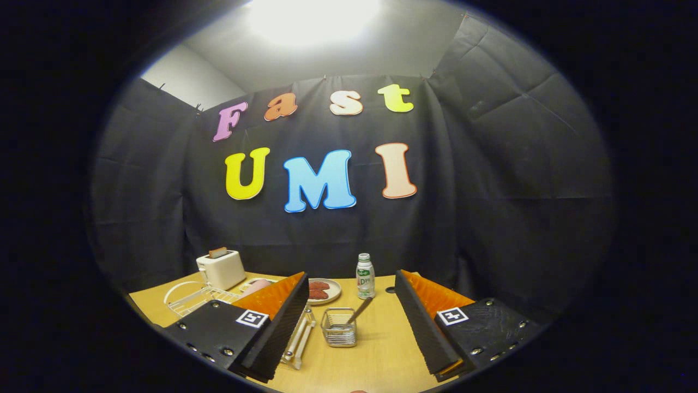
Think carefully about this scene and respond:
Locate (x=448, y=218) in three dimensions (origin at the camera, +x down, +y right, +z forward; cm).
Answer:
(8.2, 44.8, 77.2)

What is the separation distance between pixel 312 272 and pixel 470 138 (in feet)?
3.387

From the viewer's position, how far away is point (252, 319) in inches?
2.33

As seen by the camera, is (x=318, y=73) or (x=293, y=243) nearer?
(x=293, y=243)

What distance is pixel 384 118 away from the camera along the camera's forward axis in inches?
33.05

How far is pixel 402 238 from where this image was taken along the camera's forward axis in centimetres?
76.7

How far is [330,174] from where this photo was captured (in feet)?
2.661

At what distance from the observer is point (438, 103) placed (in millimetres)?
817

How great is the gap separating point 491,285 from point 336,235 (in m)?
0.745

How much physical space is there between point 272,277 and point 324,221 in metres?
0.421

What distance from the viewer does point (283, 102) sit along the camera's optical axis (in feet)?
2.844

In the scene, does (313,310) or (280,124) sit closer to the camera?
(313,310)

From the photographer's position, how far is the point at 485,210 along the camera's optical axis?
607mm

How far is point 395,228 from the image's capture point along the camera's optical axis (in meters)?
0.772

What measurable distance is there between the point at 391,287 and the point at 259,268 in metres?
0.659

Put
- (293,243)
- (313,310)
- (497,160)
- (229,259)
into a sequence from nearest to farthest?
(313,310) → (497,160) → (229,259) → (293,243)

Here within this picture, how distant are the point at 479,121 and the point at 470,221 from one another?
52.8cm

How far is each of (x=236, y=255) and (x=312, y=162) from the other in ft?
2.043

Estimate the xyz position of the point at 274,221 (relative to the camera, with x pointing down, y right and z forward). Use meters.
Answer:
(0.102, -0.392, 0.802)

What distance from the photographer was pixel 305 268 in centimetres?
77.1

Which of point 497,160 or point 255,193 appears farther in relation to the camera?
point 255,193

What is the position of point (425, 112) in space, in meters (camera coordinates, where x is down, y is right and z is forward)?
(-0.588, 0.400, 0.831)

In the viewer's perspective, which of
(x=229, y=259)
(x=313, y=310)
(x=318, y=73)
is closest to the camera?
(x=313, y=310)
